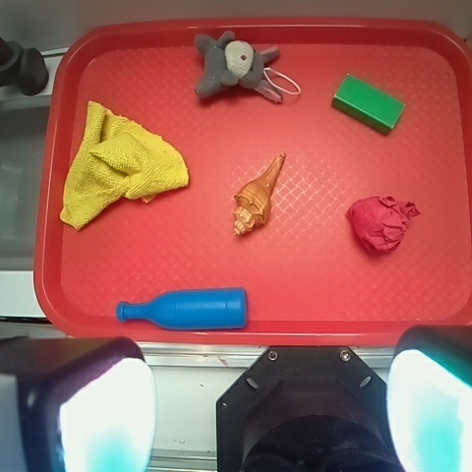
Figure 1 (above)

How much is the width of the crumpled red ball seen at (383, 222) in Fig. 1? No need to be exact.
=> 52 millimetres.
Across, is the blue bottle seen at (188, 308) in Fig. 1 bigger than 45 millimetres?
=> No.
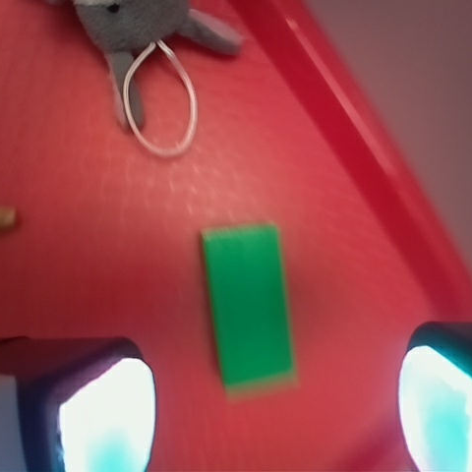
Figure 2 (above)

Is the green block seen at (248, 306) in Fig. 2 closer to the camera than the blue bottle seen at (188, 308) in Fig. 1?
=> Yes.
